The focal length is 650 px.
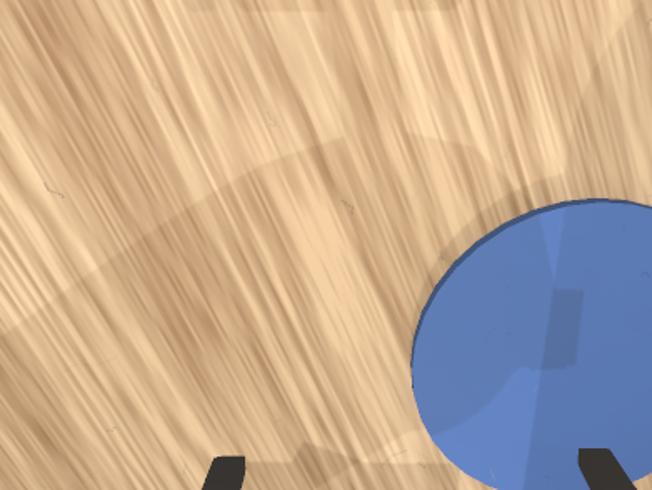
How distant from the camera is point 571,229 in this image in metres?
0.167

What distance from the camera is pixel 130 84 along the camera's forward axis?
0.521 ft

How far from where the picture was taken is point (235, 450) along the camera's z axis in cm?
19.8

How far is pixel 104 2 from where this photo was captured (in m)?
0.152

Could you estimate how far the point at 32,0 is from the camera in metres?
0.152

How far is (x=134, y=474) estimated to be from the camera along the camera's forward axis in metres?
0.201

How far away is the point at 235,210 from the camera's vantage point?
170mm

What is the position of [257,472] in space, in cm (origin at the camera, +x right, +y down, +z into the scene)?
(-2.1, 7.0, 20.1)

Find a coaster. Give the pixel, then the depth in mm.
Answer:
[577, 345], 180 mm

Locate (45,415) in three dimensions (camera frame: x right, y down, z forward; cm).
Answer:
(-8.0, 4.9, 19.3)

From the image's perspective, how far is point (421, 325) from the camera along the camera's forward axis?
17.8 cm
